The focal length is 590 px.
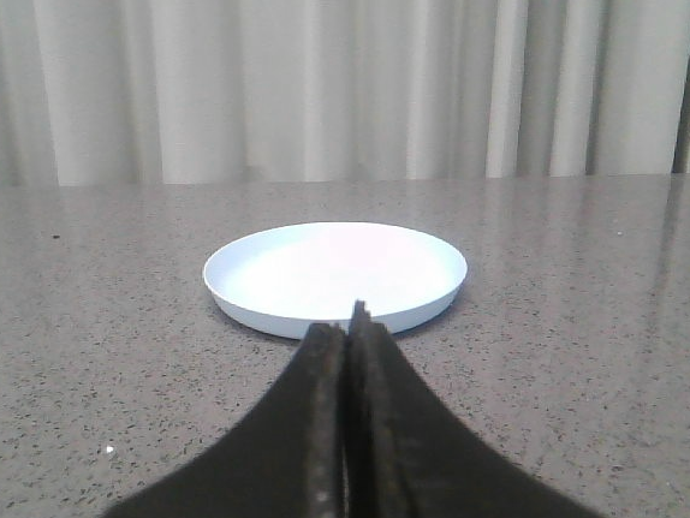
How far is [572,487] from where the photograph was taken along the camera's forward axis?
0.238 m

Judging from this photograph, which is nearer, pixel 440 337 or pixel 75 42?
pixel 440 337

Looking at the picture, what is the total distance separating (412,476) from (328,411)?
0.064 feet

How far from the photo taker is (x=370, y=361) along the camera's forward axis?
0.337ft

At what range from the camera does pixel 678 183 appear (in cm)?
71.2

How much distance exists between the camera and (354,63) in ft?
2.352

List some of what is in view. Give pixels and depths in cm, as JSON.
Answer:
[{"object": "plate", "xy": [334, 273], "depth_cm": 45.1}]

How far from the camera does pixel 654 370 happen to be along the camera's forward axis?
31.5cm

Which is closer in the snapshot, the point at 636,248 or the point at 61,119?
the point at 636,248

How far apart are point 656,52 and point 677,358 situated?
544 millimetres

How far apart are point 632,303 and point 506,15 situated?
0.441 metres

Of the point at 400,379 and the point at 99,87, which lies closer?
the point at 400,379

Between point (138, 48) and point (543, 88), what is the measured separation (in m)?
0.506

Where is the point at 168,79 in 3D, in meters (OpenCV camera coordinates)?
(-0.211, -0.214, 0.700)

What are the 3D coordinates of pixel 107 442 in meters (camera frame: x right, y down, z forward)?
(-0.105, 0.081, 0.268)

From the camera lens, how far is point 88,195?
0.699 m

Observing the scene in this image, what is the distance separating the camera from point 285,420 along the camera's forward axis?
3.23 inches

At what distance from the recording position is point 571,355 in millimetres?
333
